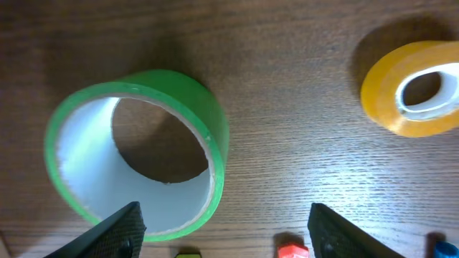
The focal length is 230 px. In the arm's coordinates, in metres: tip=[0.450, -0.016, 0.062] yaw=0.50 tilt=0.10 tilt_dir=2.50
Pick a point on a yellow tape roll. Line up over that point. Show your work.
Yellow tape roll: pixel (423, 119)
Going straight down, the gripper lands at: (228, 186)
Gap right in the picture ≈ 0.107 m
Gap up in the picture ≈ 0.027 m
Picture right, in the arm's axes = (cos(yaw), sin(yaw)) = (cos(0.50), sin(0.50)) = (0.878, 0.479)
Picture up, in the arm's axes = (-sin(yaw), cos(yaw)) = (-0.479, 0.878)
Move = gap right × picture right + gap up × picture up = 0.107 × (0.878, 0.479) + 0.027 × (-0.479, 0.878) = (0.081, 0.075) m
New position = tip + move = (0.450, -0.016) + (0.081, 0.075) = (0.531, 0.059) m
Length of the move = √(0.081² + 0.075²) = 0.110 m
Lined up already (within 0.02 m)? 0.110 ≥ 0.02, so no
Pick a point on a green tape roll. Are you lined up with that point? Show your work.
Green tape roll: pixel (97, 183)
Going straight down, the gripper lands at: (228, 186)
Gap right in the picture ≈ -0.078 m
Gap up in the picture ≈ -0.012 m
Picture right, in the arm's axes = (cos(yaw), sin(yaw)) = (cos(0.50), sin(0.50)) = (0.878, 0.479)
Picture up, in the arm's axes = (-sin(yaw), cos(yaw)) = (-0.479, 0.878)
Move = gap right × picture right + gap up × picture up = -0.078 × (0.878, 0.479) + (-0.012) × (-0.479, 0.878) = (-0.063, -0.048) m
New position = tip + move = (0.450, -0.016) + (-0.063, -0.048) = (0.387, -0.064) m
Length of the move = √((-0.063)² + (-0.048)²) = 0.079 m
Lined up (within 0.02 m)? 0.079 ≥ 0.02, so no
